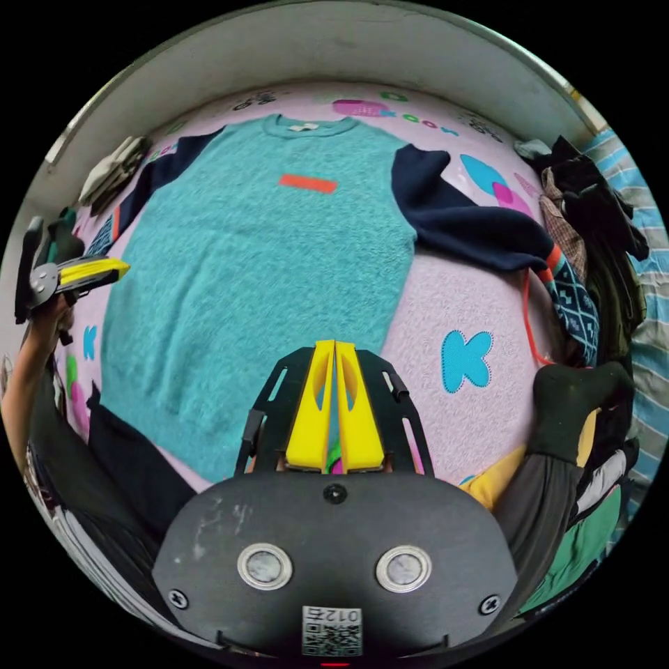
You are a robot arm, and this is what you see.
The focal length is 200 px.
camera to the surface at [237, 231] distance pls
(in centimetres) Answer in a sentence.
The image puts the surface at [237, 231] at a depth of 24.8cm.
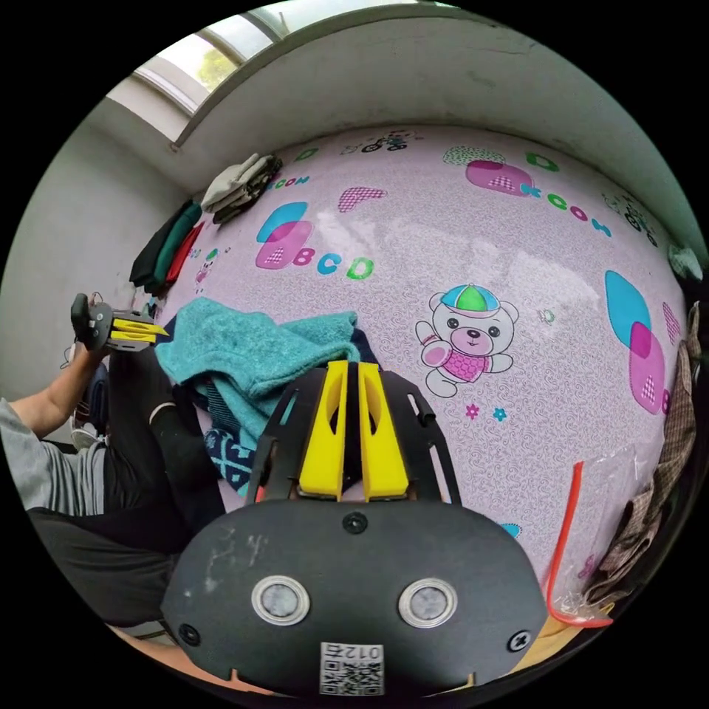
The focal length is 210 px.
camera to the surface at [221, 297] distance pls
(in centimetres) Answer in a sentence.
The image puts the surface at [221, 297] at a depth of 47.9cm.
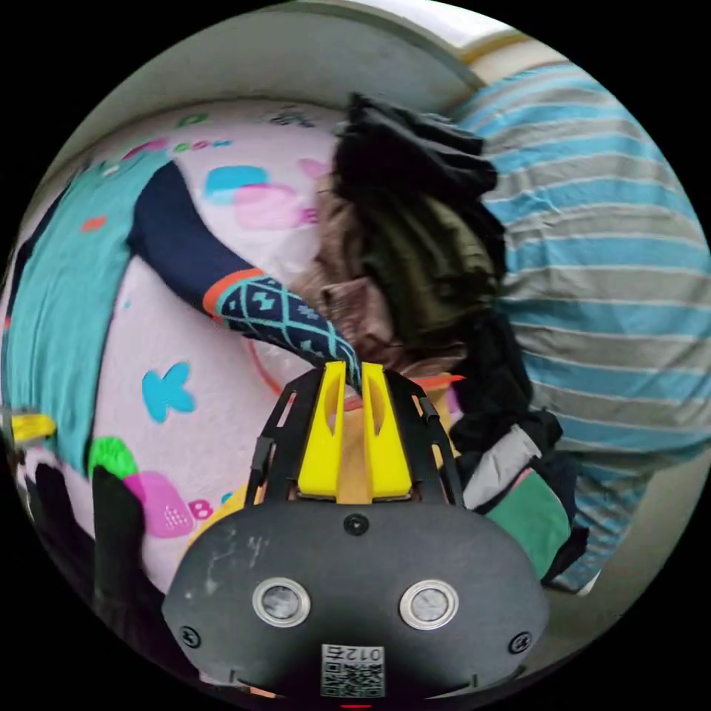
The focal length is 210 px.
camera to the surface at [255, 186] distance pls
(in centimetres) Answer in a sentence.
The image puts the surface at [255, 186] at a depth of 36.7cm.
